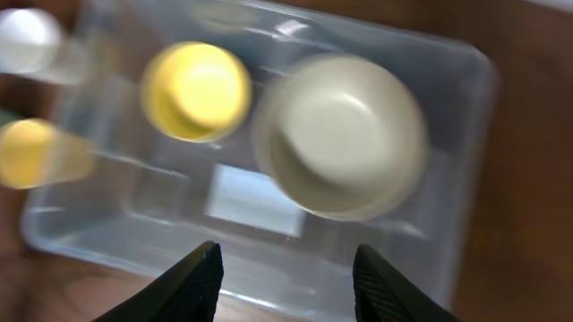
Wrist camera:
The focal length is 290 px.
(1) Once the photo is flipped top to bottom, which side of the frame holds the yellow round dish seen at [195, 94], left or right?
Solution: left
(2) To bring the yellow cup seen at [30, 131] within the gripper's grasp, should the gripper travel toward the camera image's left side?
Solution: yes
